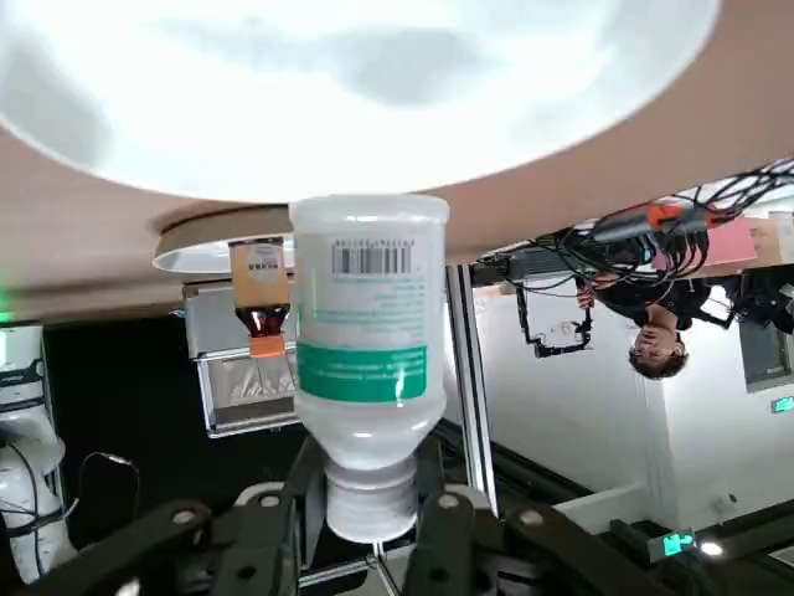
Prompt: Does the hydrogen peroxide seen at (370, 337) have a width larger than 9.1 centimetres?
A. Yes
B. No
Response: B

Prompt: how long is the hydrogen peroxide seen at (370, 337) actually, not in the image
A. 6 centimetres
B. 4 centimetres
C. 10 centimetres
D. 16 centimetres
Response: C

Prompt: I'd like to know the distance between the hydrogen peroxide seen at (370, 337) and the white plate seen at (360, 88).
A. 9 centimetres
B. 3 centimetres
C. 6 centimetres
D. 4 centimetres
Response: A

